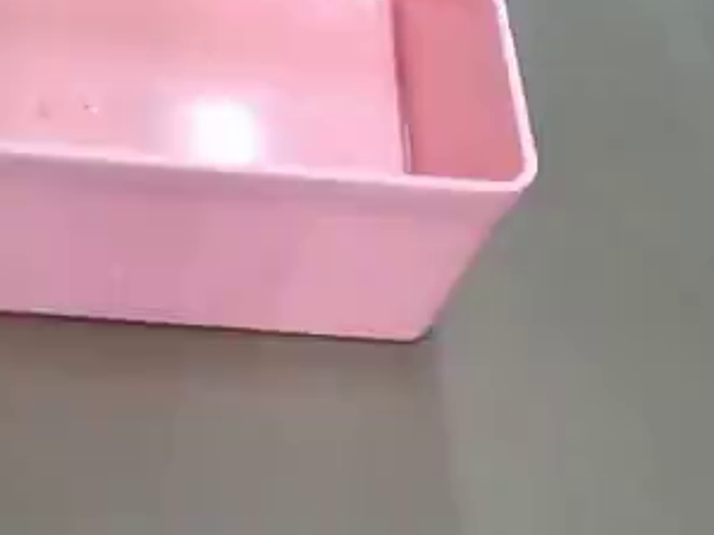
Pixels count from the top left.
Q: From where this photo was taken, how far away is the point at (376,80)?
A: 471 millimetres
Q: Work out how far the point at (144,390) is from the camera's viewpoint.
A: 343 millimetres
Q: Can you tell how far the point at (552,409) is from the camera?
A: 374 millimetres
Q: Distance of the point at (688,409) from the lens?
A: 387 millimetres
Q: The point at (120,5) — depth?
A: 471 millimetres
